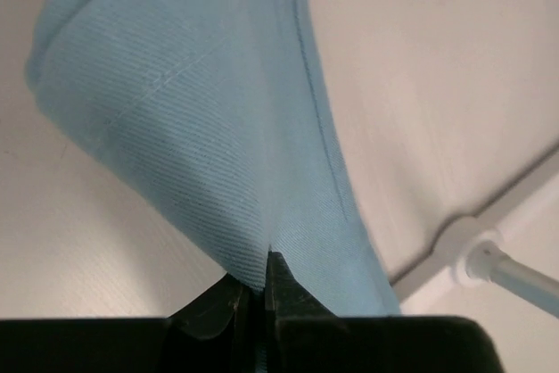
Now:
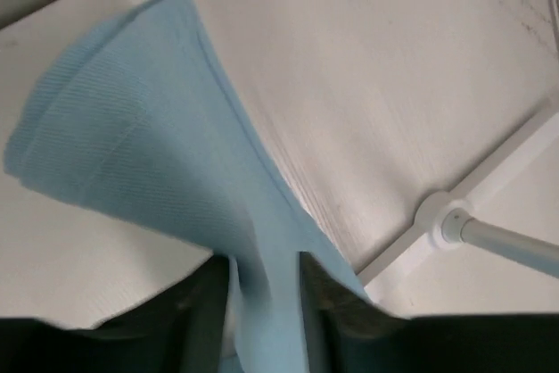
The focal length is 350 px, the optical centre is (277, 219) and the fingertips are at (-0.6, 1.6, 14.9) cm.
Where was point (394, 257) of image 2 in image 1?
[408, 290]
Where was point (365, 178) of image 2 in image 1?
[385, 197]
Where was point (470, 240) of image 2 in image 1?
[498, 280]
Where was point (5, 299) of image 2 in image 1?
out of view
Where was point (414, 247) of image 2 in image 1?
[431, 281]
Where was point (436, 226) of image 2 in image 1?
[461, 259]
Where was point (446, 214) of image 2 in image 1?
[473, 246]
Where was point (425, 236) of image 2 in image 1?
[446, 270]
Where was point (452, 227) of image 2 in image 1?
[480, 264]
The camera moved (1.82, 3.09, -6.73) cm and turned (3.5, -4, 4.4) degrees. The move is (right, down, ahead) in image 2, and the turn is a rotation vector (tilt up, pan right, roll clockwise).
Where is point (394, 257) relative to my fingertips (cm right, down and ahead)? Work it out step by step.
Same point in image 1: (408, 290)
Lens distortion: small
Corrected for the turn = (408, 290) rotated by (-3.5, 4, -4.4) degrees = (445, 303)
Parallax in x = 445 - 394 = 51 px
Pixels from centre = 445 - 277 = 168 px
Depth = (focal length * move right - pixels from centre * move ahead) / parallax = (350 * 1.82 - 168 * (-6.73)) / 51 = (637 - (-1130.64)) / 51 = 1767.64 / 51 = 34.7 cm
Right of the camera = (x - centre x) * depth / focal length = (394 - 277) * 34.7 / 350 = 11.6 cm
Down from the camera = (y - centre y) * depth / focal length = (257 - 219) * 34.7 / 350 = 3.8 cm
From the fingertips = (right, down, depth) - fingertips = (11.6, 3.8, 34.7) - (-0.6, 1.6, 14.9) = (12.2, 2.2, 19.8) cm
Would closing now pinch that exact spot? no
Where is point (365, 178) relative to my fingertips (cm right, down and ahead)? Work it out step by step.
Same point in image 1: (385, 197)
Lens distortion: small
Corrected for the turn = (385, 197) rotated by (-3.5, 4, -4.4) degrees = (411, 209)
Parallax in x = 411 - 365 = 46 px
Pixels from centre = 411 - 277 = 134 px
Depth = (focal length * move right - pixels from centre * move ahead) / parallax = (350 * 1.82 - 134 * (-6.73)) / 46 = (637 - (-901.82)) / 46 = 1538.82 / 46 = 33.5 cm
Right of the camera = (x - centre x) * depth / focal length = (365 - 277) * 33.5 / 350 = 8.4 cm
Down from the camera = (y - centre y) * depth / focal length = (178 - 219) * 33.5 / 350 = -3.9 cm
From the fingertips = (right, down, depth) - fingertips = (8.4, -3.9, 33.5) - (-0.6, 1.6, 14.9) = (9.0, -5.5, 18.6) cm
Would closing now pinch that exact spot? no
